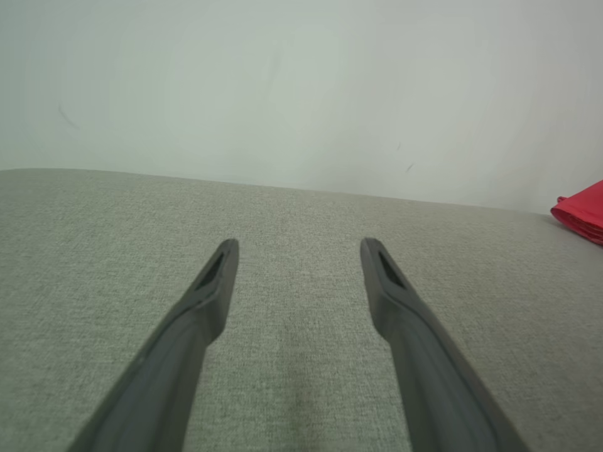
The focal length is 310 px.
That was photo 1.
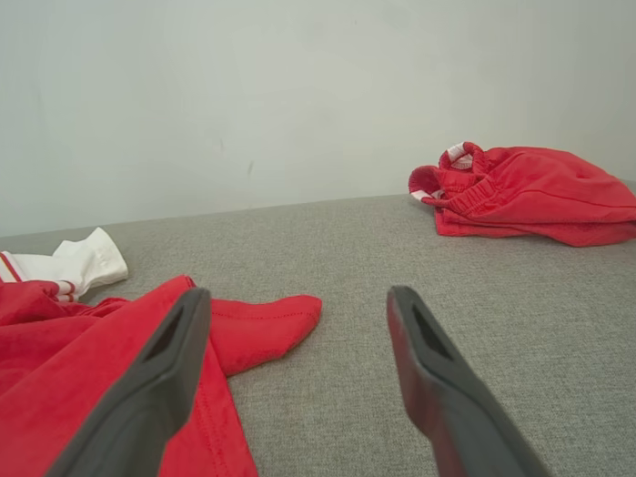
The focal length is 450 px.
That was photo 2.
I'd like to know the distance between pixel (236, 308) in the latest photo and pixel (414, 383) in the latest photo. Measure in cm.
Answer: 21.2
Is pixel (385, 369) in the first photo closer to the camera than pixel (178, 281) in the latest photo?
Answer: yes
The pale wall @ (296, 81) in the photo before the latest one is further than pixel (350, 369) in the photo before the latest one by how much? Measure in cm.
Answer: 29.4
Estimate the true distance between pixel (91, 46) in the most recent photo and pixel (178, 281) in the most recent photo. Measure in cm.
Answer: 41.8
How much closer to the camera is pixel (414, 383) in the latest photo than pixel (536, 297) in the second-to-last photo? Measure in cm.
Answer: 14.7
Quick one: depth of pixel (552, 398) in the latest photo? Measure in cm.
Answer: 21.3
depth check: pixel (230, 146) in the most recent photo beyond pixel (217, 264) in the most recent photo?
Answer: yes
